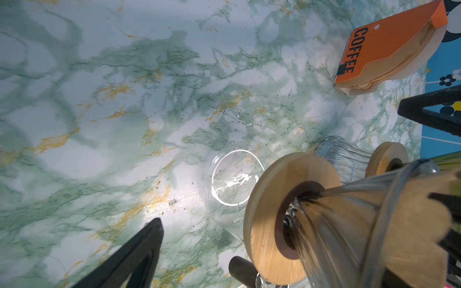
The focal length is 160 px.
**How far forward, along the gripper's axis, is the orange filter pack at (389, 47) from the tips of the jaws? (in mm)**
217 millimetres

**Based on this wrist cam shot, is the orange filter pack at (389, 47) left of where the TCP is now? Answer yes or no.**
no

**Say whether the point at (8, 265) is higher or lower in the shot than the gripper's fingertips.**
lower

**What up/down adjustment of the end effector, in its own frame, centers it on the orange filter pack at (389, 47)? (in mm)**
86 millimetres up

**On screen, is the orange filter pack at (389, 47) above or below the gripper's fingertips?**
above

